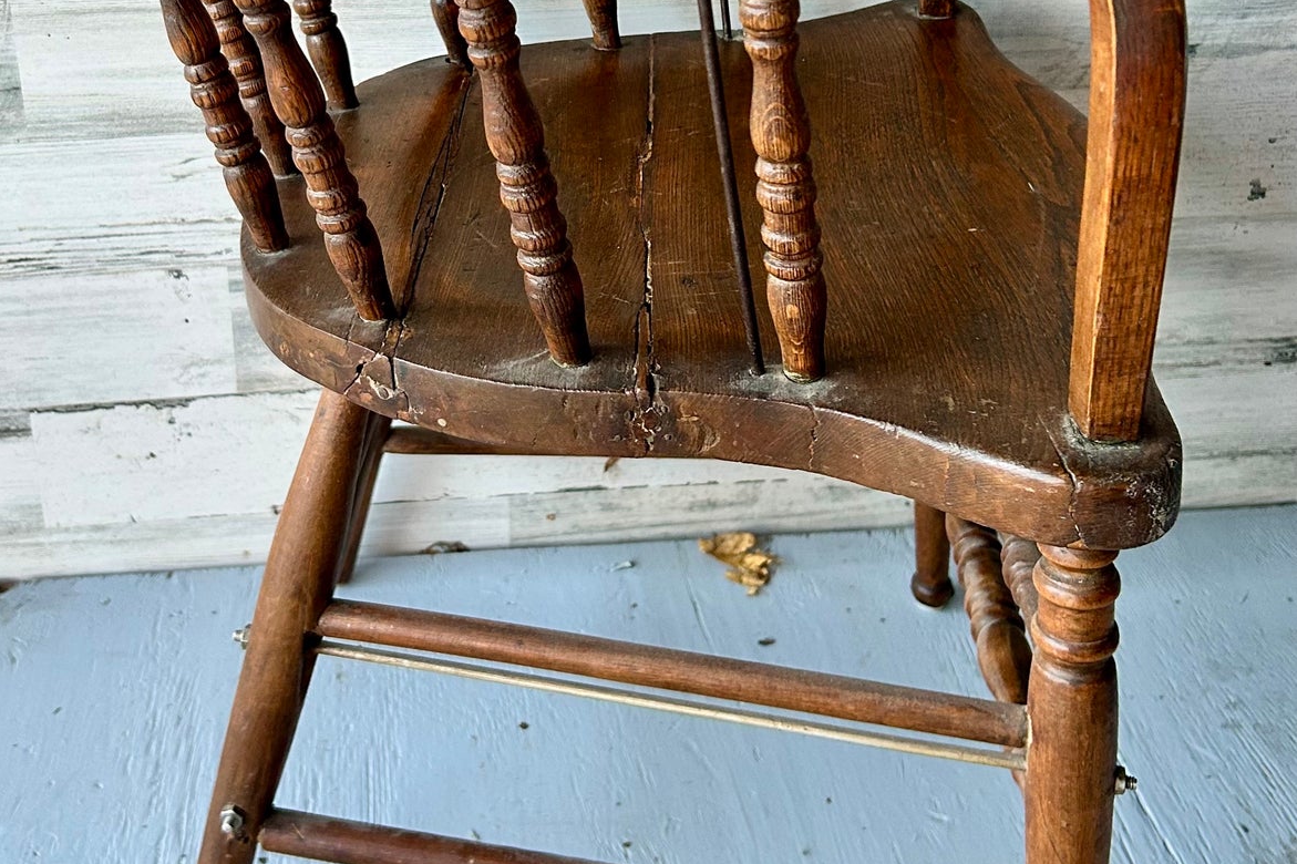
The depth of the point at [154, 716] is 1.41 metres.
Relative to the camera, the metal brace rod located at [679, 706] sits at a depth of 1.11 metres.
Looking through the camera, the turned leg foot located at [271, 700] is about 1.14 metres away.
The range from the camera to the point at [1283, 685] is 1.40 metres.
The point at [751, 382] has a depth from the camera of 0.97 metres.
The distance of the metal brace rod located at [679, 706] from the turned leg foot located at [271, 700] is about 0.21 metres.
